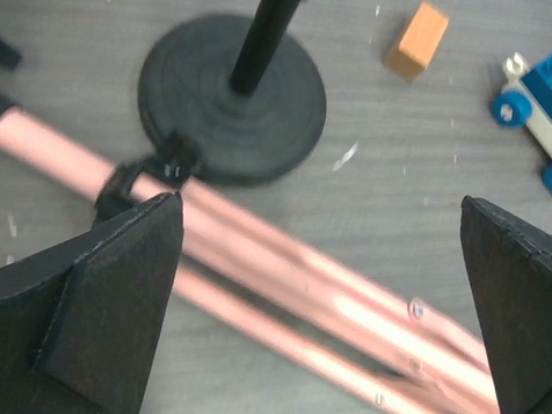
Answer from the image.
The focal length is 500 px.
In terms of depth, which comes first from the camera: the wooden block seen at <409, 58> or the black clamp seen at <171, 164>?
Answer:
the black clamp
